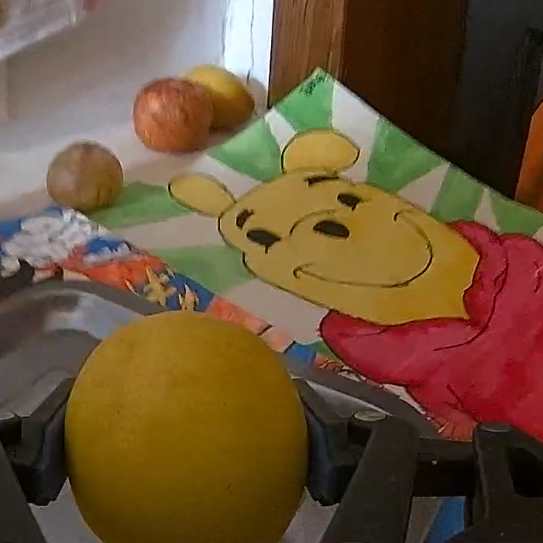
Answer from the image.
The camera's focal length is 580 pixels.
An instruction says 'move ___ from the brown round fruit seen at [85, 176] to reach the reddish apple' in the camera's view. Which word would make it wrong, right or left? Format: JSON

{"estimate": "left"}

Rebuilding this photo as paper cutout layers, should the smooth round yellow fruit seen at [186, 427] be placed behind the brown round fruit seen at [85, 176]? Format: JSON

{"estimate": "no"}

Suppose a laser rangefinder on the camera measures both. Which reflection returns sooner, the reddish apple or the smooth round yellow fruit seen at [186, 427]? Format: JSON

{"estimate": "the smooth round yellow fruit"}

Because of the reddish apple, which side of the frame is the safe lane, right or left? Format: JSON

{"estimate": "right"}

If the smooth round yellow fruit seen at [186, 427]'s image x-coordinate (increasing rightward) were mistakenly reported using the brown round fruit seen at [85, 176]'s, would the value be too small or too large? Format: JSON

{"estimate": "too small"}

